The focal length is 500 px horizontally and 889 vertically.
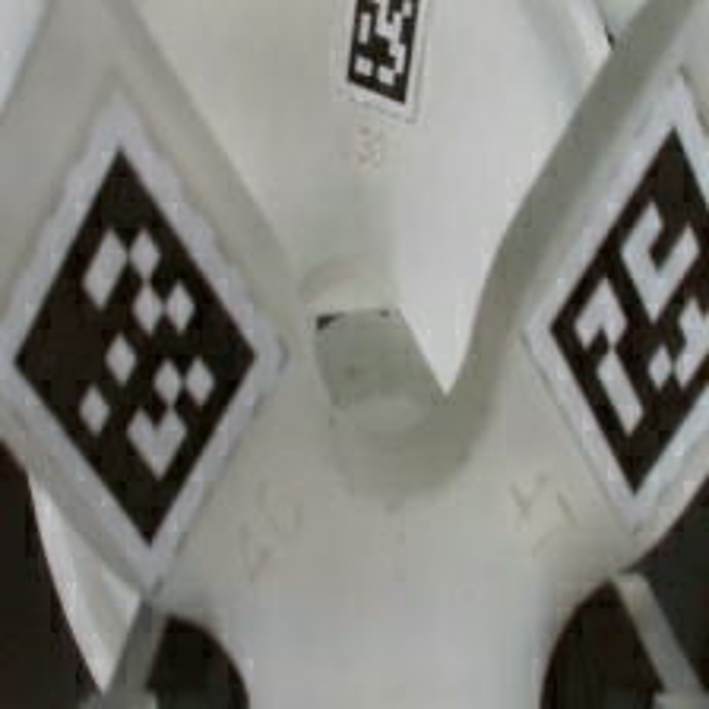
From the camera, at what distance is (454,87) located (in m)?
0.168

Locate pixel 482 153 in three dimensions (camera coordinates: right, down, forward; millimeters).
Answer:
(42, -38, 172)

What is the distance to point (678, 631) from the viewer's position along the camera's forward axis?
210 millimetres

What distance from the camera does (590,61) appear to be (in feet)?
0.522

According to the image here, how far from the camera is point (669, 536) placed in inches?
8.06

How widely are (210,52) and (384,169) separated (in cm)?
6.0

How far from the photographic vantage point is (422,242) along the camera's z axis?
0.175 metres

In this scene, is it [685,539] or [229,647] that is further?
[685,539]

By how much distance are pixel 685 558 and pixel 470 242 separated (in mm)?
122

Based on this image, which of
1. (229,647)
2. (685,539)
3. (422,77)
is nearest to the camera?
(229,647)

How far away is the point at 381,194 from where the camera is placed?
0.171m

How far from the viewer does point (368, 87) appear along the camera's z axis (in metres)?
0.166

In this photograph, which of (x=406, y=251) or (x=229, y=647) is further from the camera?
(x=406, y=251)

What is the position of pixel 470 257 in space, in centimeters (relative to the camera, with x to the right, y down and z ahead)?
(3.9, -1.8, 17.7)

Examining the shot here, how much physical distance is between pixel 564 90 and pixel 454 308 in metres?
0.054

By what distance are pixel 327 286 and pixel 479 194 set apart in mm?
56

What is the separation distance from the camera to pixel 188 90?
0.524ft

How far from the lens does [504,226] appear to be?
17.7 cm

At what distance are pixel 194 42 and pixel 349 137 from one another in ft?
0.169

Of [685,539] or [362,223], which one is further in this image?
[685,539]

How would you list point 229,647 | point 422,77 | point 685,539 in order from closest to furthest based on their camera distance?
point 229,647, point 422,77, point 685,539

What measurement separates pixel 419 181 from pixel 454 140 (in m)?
0.014

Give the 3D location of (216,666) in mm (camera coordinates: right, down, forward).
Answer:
(-19, 24, 68)
